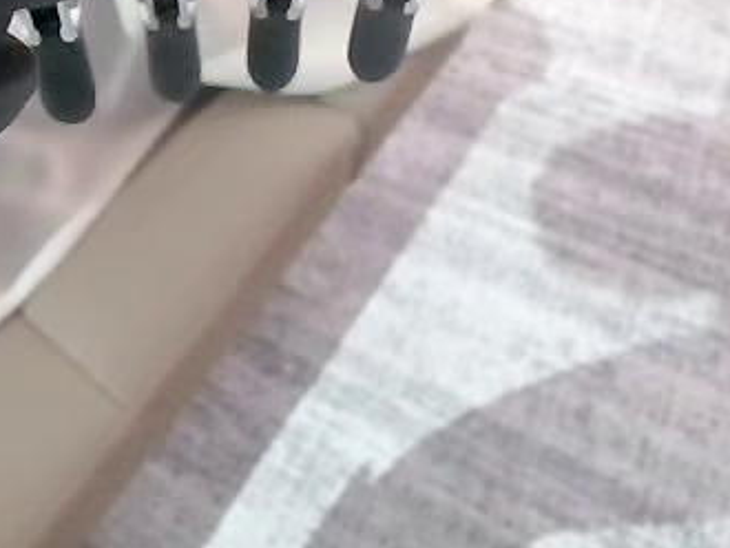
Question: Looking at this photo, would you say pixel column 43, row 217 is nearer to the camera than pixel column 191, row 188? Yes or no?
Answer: yes

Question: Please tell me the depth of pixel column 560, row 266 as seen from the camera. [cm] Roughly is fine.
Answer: 67

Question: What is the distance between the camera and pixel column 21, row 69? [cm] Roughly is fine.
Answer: 6

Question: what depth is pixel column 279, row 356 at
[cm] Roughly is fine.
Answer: 59

